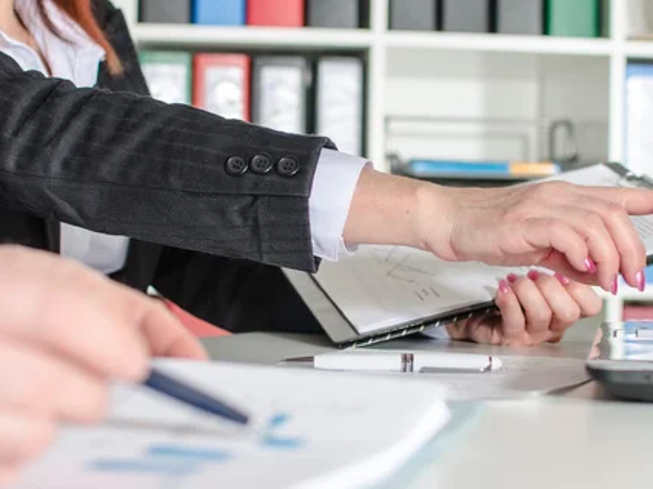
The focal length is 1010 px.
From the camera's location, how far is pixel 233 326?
1091 mm

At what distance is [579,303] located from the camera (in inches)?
34.9

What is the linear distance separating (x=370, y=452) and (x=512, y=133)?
1826 mm

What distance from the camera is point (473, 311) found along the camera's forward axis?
2.88ft

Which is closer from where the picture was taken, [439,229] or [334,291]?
[439,229]

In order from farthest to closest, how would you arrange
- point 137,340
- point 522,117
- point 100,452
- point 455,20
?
1. point 522,117
2. point 455,20
3. point 100,452
4. point 137,340

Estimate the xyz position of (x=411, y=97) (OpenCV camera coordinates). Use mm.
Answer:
(177, -304, 2091)

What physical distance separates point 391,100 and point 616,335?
1398 millimetres

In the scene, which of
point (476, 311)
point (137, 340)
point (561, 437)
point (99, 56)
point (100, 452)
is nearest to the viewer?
point (137, 340)

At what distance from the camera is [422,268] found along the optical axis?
3.11ft

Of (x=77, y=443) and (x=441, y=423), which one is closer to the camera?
(x=77, y=443)

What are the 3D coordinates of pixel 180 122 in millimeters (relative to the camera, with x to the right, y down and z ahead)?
(-100, -84, 698)

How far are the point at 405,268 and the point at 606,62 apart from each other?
1018 mm

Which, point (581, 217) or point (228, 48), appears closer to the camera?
point (581, 217)

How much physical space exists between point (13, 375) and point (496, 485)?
0.61 ft

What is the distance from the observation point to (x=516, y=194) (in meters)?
0.71

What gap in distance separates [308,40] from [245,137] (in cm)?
109

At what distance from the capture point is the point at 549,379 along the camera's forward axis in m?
0.66

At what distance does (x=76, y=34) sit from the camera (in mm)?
1186

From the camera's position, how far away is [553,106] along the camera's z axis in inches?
80.8

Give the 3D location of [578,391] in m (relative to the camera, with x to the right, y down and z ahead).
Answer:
(0.16, 0.09, 0.62)

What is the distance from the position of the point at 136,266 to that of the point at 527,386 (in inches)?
27.0

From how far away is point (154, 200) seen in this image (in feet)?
2.28
